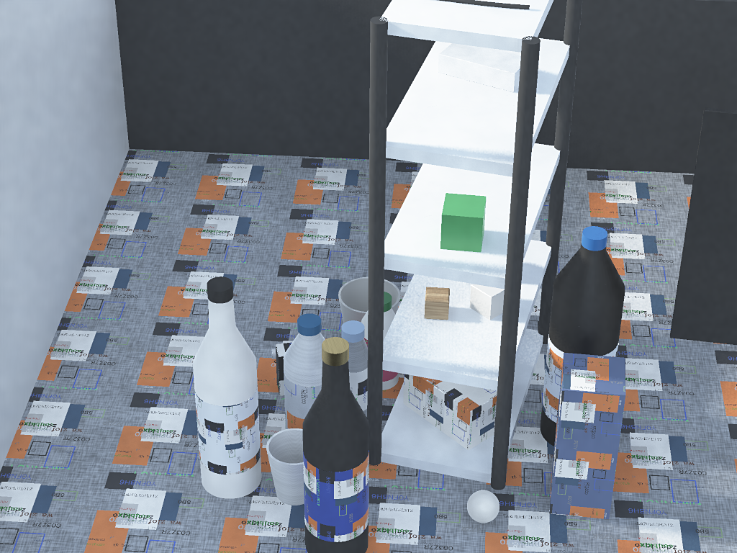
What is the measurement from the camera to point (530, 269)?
2.029m

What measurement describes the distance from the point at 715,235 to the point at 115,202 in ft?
3.363

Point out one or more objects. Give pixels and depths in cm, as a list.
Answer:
- cube [463, 222]: 177.2 cm
- block [486, 300]: 192.4 cm

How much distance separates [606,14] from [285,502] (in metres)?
0.979

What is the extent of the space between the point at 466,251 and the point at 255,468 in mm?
386

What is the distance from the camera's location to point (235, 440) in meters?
1.853

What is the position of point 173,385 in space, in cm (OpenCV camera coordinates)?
(-26.6, 14.9, 208.7)

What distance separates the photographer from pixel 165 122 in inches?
101.29

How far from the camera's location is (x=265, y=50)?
2481 millimetres

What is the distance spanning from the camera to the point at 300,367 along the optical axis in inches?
74.62

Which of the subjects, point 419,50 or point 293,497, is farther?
point 419,50

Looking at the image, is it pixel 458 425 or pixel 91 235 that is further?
pixel 91 235

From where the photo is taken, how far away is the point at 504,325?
177.8 cm

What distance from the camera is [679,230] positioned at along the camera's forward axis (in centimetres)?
241.1

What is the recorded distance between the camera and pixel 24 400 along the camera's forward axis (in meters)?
2.037

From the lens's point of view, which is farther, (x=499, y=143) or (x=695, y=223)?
(x=695, y=223)

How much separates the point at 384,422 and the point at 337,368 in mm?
372

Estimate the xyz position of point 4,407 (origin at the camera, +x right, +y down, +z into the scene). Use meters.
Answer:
(-0.464, 0.167, 1.950)
